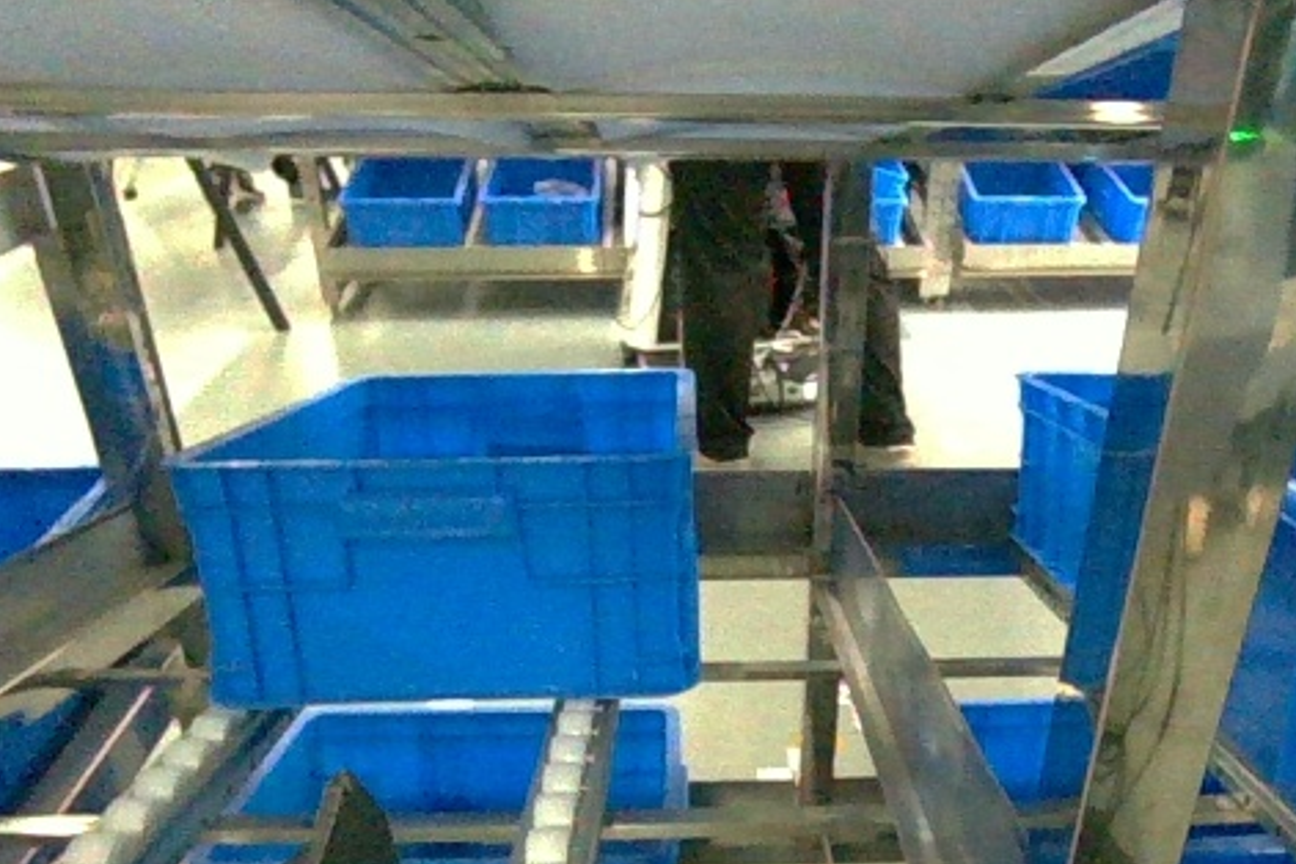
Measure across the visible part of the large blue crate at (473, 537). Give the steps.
Actual size ~ 30.1 cm
Edge pixels: (196, 546), (691, 530)
Apparent size = sqrt((691 - 196)**2 + (546 - 530)**2) = 495 px
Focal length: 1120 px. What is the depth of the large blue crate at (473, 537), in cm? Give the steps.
Distance = focal length * actual size / apparent size = 1120 * 30.1 / 495 = 68.1 cm
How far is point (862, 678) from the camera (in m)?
0.86
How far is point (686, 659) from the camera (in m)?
0.74
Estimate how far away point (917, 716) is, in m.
0.70
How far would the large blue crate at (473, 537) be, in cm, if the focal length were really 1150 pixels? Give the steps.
Distance = focal length * actual size / apparent size = 1150 * 30.1 / 495 = 69.9 cm
